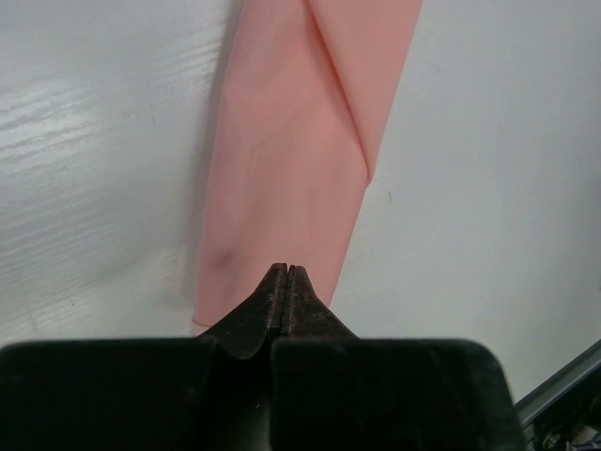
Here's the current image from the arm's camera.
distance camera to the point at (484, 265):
29.1 cm.
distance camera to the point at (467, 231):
27.0 cm.
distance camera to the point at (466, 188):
25.7 cm.
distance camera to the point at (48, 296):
16.5 cm.
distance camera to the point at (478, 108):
23.9 cm.
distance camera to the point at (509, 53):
23.6 cm.
